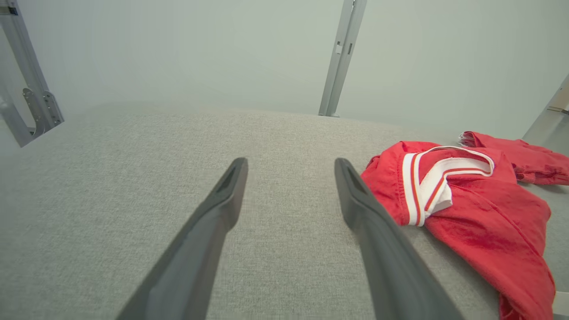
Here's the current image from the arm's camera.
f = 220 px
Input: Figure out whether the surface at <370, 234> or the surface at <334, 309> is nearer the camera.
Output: the surface at <370, 234>
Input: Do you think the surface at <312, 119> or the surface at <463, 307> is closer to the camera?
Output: Looks like the surface at <463, 307>.
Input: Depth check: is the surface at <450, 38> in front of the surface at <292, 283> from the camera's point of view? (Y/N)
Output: N.
